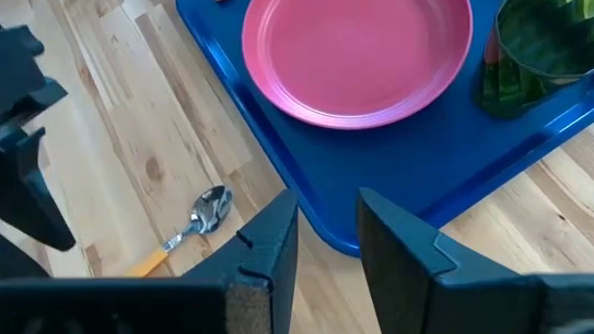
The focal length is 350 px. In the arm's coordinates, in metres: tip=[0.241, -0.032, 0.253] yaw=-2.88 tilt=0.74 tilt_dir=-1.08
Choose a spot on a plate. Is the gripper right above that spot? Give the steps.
Plate: at (357, 35)
Where the gripper would land: (362, 252)
Gap right in the image ~ 0.009 m
Gap up in the image ~ 0.244 m
Image right, in the arm's axes = (cos(yaw), sin(yaw)) = (cos(-2.88), sin(-2.88)) = (-0.966, -0.259)
Image up, in the arm's axes = (-sin(yaw), cos(yaw)) = (0.259, -0.966)
Move = gap right * image right + gap up * image up = 0.009 * (-0.966, -0.259) + 0.244 * (0.259, -0.966) = (0.055, -0.238) m
Target = tip + move = (0.241, -0.032) + (0.055, -0.238) = (0.296, -0.270) m
Length of the move = sqrt(0.055**2 + (-0.238)**2) = 0.244 m
Lined up (within 0.02 m)? 0.244 >= 0.02, so no
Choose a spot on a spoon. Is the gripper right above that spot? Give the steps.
Spoon: at (213, 203)
Where the gripper would land: (362, 252)
Gap right in the image ~ -0.159 m
Gap up in the image ~ 0.053 m
Image right, in the arm's axes = (cos(yaw), sin(yaw)) = (cos(-2.88), sin(-2.88)) = (-0.966, -0.259)
Image up, in the arm's axes = (-sin(yaw), cos(yaw)) = (0.259, -0.966)
Move = gap right * image right + gap up * image up = -0.159 * (-0.966, -0.259) + 0.053 * (0.259, -0.966) = (0.167, -0.010) m
Target = tip + move = (0.241, -0.032) + (0.167, -0.010) = (0.408, -0.042) m
Length of the move = sqrt(0.167**2 + (-0.010)**2) = 0.167 m
Lined up (within 0.02 m)? 0.167 >= 0.02, so no
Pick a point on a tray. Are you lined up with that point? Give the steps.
Tray: at (437, 170)
Where the gripper would land: (362, 252)
Gap right in the image ~ 0.080 m
Gap up in the image ~ 0.080 m
Image right, in the arm's axes = (cos(yaw), sin(yaw)) = (cos(-2.88), sin(-2.88)) = (-0.966, -0.259)
Image up, in the arm's axes = (-sin(yaw), cos(yaw)) = (0.259, -0.966)
Move = gap right * image right + gap up * image up = 0.080 * (-0.966, -0.259) + 0.080 * (0.259, -0.966) = (-0.057, -0.098) m
Target = tip + move = (0.241, -0.032) + (-0.057, -0.098) = (0.184, -0.130) m
Length of the move = sqrt((-0.057)**2 + (-0.098)**2) = 0.113 m
Lined up (within 0.02 m)? 0.113 >= 0.02, so no
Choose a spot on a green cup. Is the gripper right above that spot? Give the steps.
Green cup: at (556, 42)
Where the gripper would land: (362, 252)
Gap right in the image ~ 0.189 m
Gap up in the image ~ 0.178 m
Image right, in the arm's axes = (cos(yaw), sin(yaw)) = (cos(-2.88), sin(-2.88)) = (-0.966, -0.259)
Image up, in the arm's axes = (-sin(yaw), cos(yaw)) = (0.259, -0.966)
Move = gap right * image right + gap up * image up = 0.189 * (-0.966, -0.259) + 0.178 * (0.259, -0.966) = (-0.136, -0.221) m
Target = tip + move = (0.241, -0.032) + (-0.136, -0.221) = (0.105, -0.253) m
Length of the move = sqrt((-0.136)**2 + (-0.221)**2) = 0.259 m
Lined up (within 0.02 m)? 0.259 >= 0.02, so no
